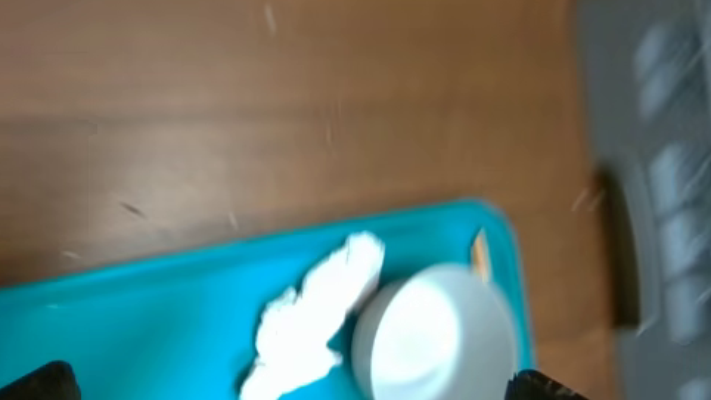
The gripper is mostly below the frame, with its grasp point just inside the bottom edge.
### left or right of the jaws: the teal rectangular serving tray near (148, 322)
Left

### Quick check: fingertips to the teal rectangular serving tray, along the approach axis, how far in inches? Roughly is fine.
6in

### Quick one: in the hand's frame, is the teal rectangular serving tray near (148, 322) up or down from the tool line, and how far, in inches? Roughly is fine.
Down 4in

